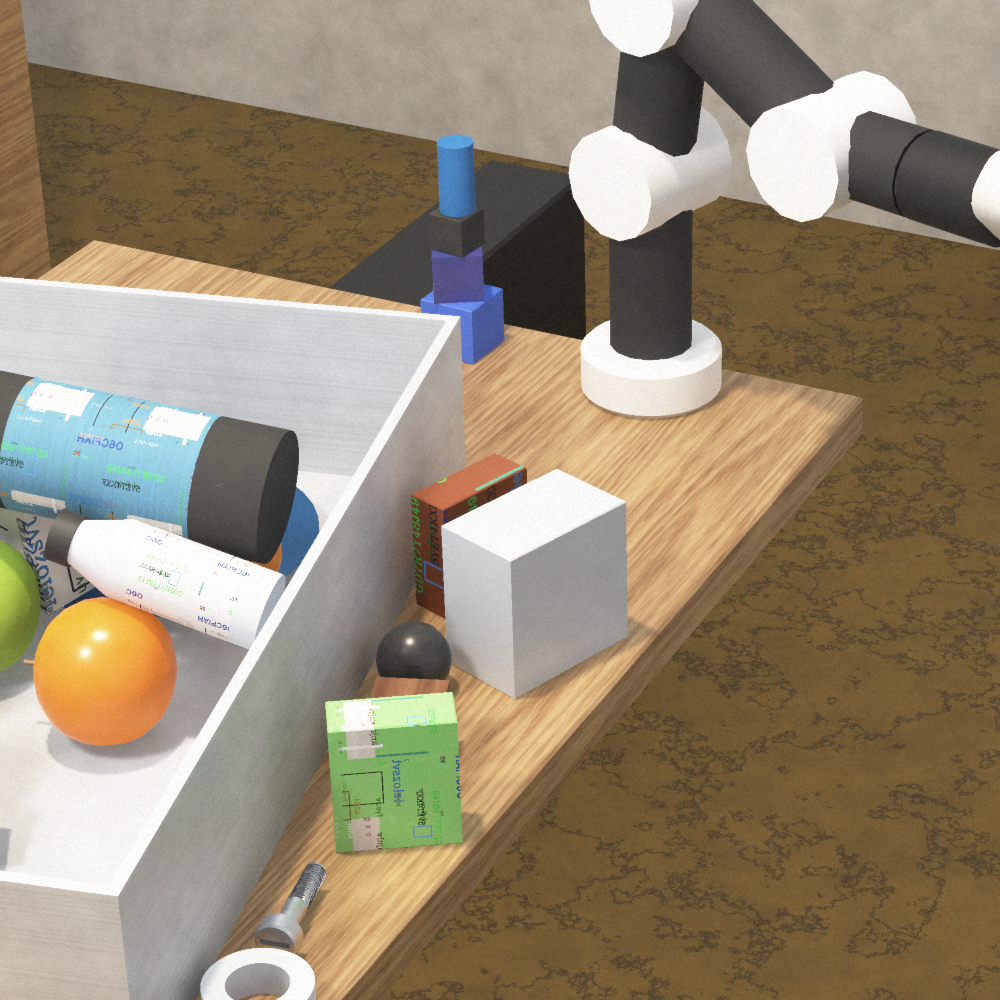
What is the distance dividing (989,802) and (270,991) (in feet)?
5.792

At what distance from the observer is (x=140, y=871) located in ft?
4.533

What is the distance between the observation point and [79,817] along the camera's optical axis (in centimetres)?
161.0

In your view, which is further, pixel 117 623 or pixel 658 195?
pixel 658 195

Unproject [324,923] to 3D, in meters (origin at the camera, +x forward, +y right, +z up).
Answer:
(1.529, -0.089, -0.215)

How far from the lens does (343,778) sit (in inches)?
61.29

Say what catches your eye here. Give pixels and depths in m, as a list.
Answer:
- box (535,582): 1.679 m
- bolt (292,913): 1.510 m

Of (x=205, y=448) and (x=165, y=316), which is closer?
(x=205, y=448)

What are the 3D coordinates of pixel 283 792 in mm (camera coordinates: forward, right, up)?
(1590, -114, -154)

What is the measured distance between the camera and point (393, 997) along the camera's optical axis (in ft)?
9.456

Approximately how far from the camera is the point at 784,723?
3.269 metres

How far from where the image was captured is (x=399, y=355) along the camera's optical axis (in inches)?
73.81

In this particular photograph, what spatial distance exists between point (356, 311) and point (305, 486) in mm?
124

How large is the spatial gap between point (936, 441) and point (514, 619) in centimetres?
220.6

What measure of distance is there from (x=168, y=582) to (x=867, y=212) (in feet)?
9.454

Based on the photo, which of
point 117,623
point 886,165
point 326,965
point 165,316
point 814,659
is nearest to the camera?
point 326,965

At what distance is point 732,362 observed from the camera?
401.7cm

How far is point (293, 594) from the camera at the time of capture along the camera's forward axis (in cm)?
157.8
